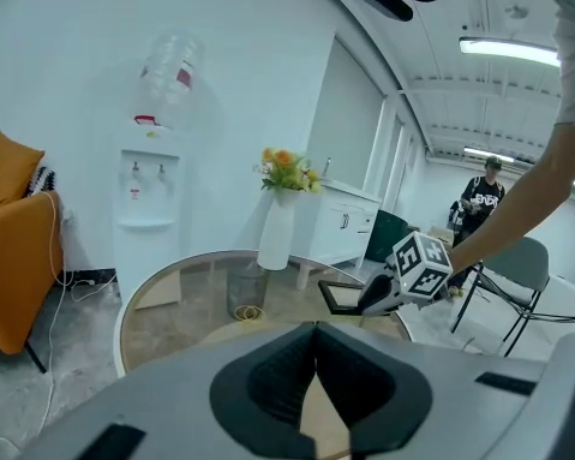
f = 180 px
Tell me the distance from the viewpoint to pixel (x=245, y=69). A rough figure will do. Approx. 992 mm.
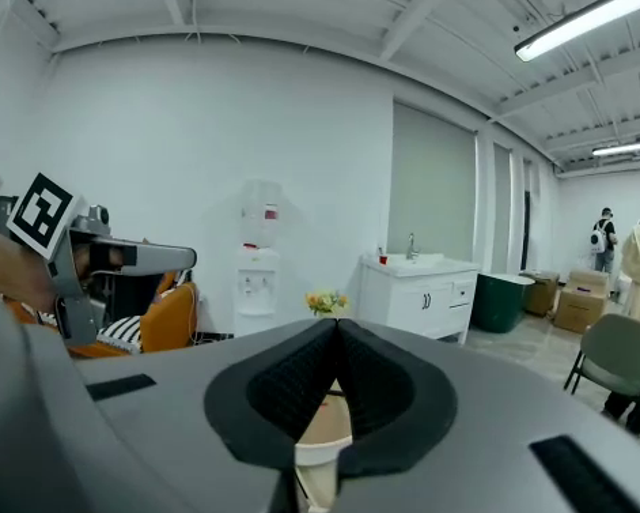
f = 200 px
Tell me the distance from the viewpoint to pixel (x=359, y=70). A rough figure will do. Approx. 1540 mm.
